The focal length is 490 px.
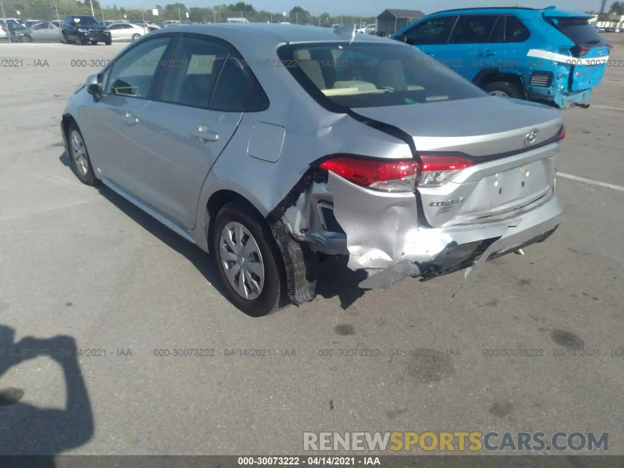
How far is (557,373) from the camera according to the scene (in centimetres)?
284

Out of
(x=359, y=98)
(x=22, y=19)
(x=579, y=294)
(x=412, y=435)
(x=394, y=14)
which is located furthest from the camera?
(x=22, y=19)

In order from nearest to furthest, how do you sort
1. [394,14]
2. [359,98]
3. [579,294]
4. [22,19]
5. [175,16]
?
[359,98]
[579,294]
[394,14]
[22,19]
[175,16]

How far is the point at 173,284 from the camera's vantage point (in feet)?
12.1

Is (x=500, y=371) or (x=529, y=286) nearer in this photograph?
(x=500, y=371)

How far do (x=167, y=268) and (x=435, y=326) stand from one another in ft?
6.86

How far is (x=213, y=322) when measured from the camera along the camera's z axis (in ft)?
10.6

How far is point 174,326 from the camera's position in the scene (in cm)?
319

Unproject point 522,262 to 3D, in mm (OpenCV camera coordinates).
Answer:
(1735, 231, 4074)

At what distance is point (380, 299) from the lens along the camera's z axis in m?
3.54

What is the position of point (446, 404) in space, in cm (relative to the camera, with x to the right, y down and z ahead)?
(71, 90, 261)

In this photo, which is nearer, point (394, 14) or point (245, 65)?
point (245, 65)

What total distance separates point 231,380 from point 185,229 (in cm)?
138

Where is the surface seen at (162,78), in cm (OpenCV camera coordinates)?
(-116, -120, 382)

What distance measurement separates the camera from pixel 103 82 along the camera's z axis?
4.73 meters

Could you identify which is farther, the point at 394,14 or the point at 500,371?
the point at 394,14

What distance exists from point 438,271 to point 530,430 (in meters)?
0.90

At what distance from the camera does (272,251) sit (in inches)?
116

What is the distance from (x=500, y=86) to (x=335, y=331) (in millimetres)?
7076

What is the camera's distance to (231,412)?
2.54 metres

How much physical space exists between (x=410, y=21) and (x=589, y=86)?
55.2ft

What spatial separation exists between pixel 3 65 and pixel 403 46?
64.7 ft

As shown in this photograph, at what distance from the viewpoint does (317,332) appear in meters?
3.16
